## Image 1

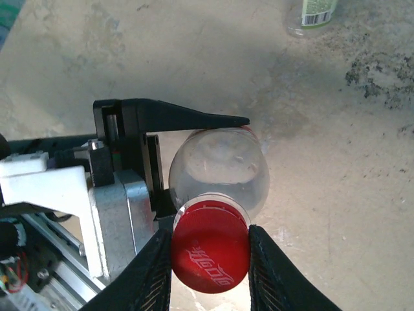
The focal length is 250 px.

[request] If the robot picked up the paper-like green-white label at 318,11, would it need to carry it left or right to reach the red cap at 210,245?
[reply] Left
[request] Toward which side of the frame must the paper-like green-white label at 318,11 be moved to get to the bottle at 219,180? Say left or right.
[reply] Left
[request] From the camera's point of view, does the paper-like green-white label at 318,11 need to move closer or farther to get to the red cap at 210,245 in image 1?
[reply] Closer
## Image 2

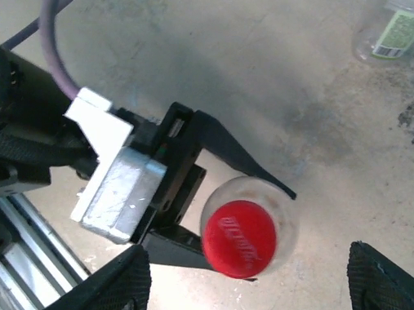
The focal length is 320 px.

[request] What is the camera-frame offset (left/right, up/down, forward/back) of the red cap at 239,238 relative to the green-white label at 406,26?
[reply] 5.9 inches to the left / 5.9 inches down / 6.4 inches back
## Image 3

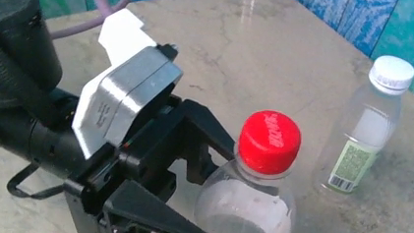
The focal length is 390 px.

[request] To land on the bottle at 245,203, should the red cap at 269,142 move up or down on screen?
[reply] Down
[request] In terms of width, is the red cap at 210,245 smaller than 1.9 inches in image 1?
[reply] Yep
